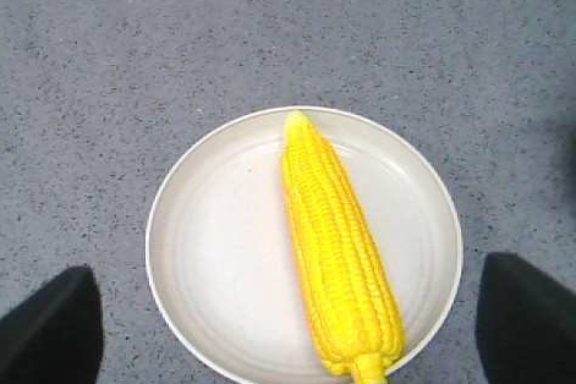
fingertips to the plate seen at <221, 276>, forward component along the approach axis only?
=> About 223 mm along the axis.
Work out where to send the fingers, relative to themselves, to reach the corn seen at <352, 313>.
=> 36 mm to the right, 125 mm down and 163 mm forward, relative to the hand.
Side of the plate seen at <221, 276> with respect to the end effector: left or right?
=> I'd say left.
